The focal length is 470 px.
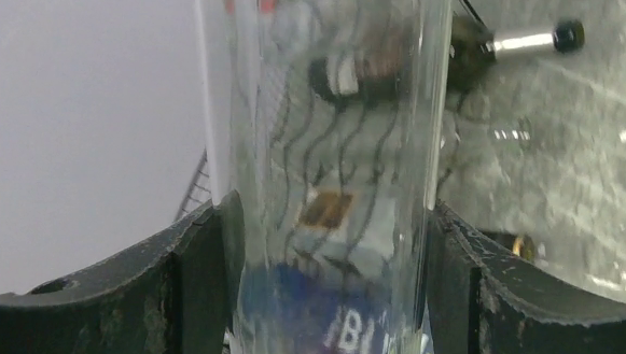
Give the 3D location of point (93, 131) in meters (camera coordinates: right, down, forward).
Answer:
(-0.259, -0.054, 0.571)

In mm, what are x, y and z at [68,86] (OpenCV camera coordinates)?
(-276, -103, 545)

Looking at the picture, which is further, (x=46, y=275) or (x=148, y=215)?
(x=148, y=215)

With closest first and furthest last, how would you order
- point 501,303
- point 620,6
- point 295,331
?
point 501,303, point 295,331, point 620,6

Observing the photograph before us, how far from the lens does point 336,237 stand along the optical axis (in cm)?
12.7

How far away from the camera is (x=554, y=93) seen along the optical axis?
402 millimetres

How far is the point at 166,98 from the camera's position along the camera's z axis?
61.5cm

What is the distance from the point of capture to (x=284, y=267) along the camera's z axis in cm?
13.0

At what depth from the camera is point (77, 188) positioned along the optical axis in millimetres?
574

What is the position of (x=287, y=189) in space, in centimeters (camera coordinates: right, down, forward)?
(-0.7, 0.3, 12.6)

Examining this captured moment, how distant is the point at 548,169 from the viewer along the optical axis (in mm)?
379

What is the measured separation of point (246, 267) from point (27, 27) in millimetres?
507

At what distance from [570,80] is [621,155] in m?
0.089

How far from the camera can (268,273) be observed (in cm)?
13.1

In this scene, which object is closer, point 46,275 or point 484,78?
point 484,78

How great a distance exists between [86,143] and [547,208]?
0.505 meters

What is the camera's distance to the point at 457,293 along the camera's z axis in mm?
96

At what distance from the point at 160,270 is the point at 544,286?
0.070 meters

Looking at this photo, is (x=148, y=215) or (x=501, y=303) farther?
(x=148, y=215)

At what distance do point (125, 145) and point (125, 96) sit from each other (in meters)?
0.061

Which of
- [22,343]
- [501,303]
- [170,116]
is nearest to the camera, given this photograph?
[22,343]

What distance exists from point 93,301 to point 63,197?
55.8cm

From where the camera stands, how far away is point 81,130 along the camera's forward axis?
563mm
